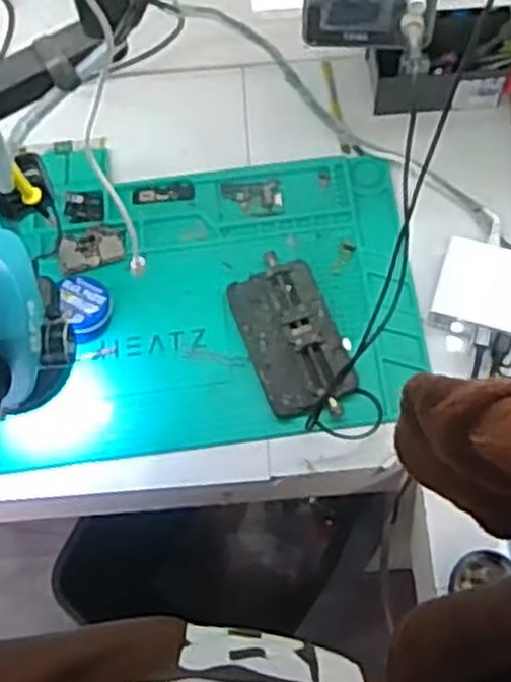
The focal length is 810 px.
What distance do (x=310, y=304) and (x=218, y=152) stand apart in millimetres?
236

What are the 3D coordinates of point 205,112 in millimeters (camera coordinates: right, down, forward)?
(-57, -262, 928)

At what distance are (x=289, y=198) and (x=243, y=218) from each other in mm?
53

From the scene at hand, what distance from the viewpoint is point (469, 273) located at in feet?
2.565

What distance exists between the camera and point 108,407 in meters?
0.790

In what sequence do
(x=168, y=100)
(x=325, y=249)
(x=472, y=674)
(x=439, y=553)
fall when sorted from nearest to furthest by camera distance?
(x=472, y=674)
(x=439, y=553)
(x=325, y=249)
(x=168, y=100)

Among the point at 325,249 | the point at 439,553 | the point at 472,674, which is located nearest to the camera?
the point at 472,674

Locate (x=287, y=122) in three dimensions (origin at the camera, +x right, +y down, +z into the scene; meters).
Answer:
(0.037, -0.247, 0.912)

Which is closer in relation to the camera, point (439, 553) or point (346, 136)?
point (439, 553)

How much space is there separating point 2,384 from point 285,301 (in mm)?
336

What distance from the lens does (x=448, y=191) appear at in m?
0.844

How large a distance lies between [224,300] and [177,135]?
0.746 ft

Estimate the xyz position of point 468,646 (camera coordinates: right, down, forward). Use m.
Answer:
(0.098, 0.140, 0.365)

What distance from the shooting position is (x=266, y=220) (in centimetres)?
85.0

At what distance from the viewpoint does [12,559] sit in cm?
145.0

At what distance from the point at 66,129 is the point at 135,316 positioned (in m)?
0.246

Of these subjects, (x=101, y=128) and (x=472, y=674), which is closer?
(x=472, y=674)

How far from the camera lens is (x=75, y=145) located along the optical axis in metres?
0.902

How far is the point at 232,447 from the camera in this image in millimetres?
768

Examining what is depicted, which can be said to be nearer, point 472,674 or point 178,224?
point 472,674

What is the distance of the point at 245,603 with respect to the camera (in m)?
1.321

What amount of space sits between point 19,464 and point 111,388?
0.110 m

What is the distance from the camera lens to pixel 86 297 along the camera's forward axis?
2.635 ft
